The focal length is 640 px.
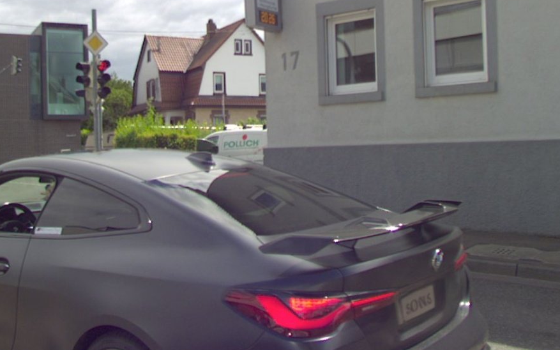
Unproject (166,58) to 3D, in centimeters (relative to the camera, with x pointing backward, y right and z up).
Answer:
(-4777, -873, 867)

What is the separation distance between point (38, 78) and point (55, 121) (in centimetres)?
290

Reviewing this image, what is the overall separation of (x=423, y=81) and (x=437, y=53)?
0.49 m

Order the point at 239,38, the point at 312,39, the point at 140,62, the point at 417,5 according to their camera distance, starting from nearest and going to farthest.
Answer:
the point at 417,5, the point at 312,39, the point at 239,38, the point at 140,62

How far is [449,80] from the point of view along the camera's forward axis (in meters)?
9.75

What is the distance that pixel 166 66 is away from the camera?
46935mm

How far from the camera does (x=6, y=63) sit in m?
38.6

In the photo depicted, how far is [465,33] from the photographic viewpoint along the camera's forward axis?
13.7 meters

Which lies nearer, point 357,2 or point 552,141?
point 552,141

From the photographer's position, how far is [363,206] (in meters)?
3.64

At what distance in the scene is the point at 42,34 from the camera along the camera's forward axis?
3927 centimetres

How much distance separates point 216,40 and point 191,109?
23.9 feet

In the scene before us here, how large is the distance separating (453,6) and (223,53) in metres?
37.3

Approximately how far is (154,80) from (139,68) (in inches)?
139

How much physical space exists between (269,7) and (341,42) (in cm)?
137

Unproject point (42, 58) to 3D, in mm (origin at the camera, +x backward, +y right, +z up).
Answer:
(-39383, -15433, 7321)

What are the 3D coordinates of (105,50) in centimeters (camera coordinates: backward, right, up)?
(-1342, -381, 265)

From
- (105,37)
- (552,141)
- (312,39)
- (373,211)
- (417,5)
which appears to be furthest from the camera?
(105,37)

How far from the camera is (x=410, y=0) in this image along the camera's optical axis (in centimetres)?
987

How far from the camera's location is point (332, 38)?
35.2 feet

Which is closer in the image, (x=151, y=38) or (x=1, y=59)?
(x=1, y=59)

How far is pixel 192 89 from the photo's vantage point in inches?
1791

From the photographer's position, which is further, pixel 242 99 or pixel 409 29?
pixel 242 99
